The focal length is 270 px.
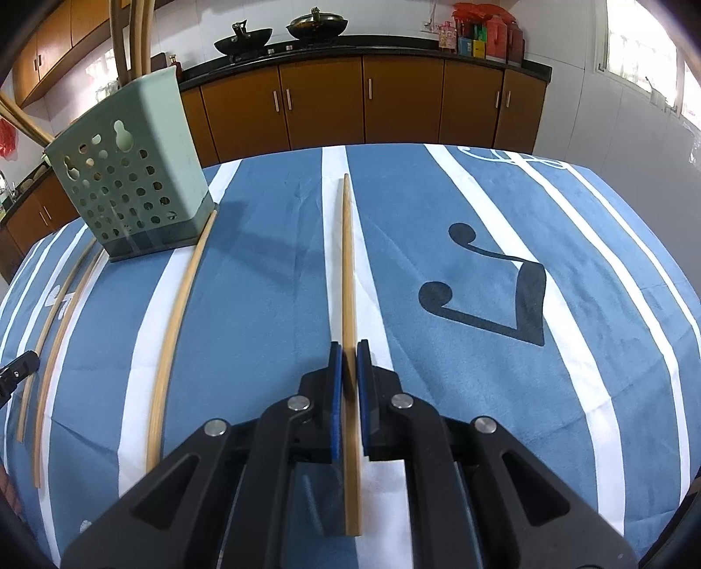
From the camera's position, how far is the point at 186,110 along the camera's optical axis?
0.90 metres

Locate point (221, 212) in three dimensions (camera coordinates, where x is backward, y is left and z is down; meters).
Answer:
(-0.222, 0.117, -0.067)

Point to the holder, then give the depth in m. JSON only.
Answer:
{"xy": [132, 184], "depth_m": 0.142}

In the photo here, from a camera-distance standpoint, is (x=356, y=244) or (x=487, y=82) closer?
(x=356, y=244)

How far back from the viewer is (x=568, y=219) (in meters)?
0.21

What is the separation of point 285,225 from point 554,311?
0.673ft

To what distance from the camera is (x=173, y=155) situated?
0.14m

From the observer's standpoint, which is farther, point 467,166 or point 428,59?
point 428,59

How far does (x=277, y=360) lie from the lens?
0.426 ft

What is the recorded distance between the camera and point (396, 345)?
133 mm

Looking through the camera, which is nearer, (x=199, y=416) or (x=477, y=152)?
(x=199, y=416)

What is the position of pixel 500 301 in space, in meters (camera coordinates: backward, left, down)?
(-0.147, -0.092, 0.010)

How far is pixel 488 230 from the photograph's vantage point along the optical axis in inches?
7.56

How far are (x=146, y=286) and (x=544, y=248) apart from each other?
320mm

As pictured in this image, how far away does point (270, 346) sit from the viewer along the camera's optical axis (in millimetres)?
135

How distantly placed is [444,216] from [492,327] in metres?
0.10

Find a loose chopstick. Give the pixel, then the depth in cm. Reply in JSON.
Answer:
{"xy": [175, 333], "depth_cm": 13.7}

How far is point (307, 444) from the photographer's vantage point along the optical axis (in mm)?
61

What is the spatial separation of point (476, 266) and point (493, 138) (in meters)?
1.59
